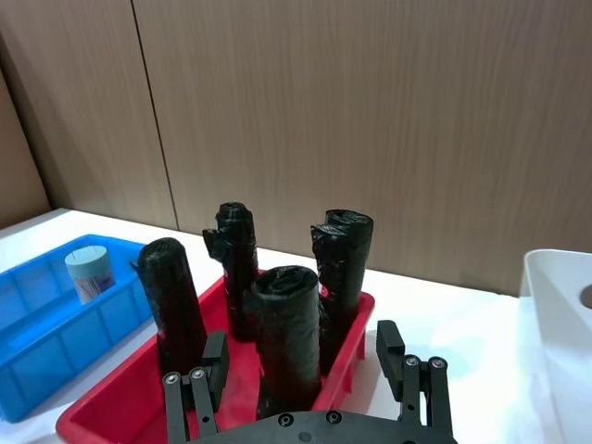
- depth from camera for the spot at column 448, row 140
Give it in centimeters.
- 43.6 centimetres.
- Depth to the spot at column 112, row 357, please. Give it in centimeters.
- 41.2 centimetres.
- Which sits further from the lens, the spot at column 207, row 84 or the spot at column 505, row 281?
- The spot at column 207, row 84.
